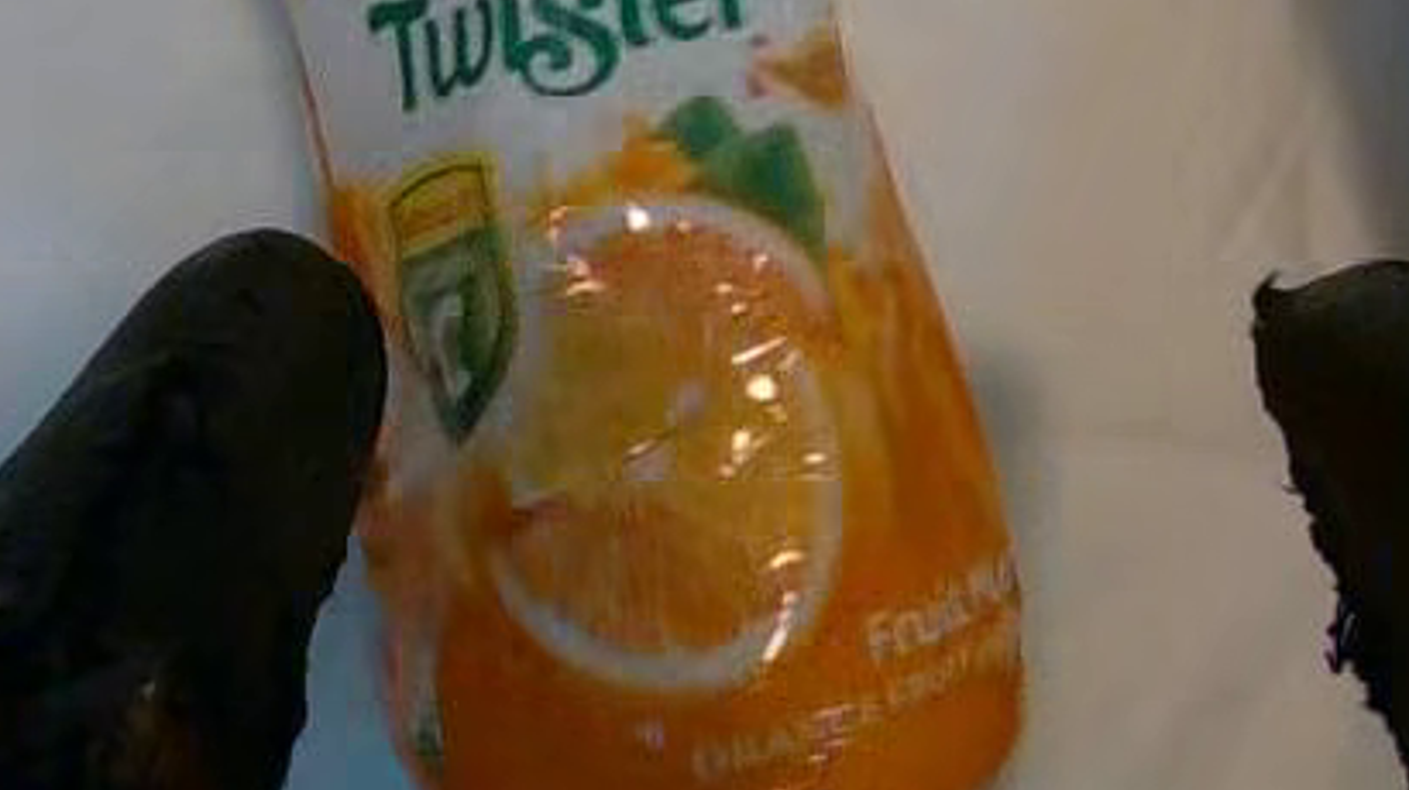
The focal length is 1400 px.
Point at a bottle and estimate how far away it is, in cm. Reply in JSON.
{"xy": [689, 558], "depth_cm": 11.5}
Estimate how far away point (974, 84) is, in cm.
18.0
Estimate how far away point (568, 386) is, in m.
0.117
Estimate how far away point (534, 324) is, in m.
0.117
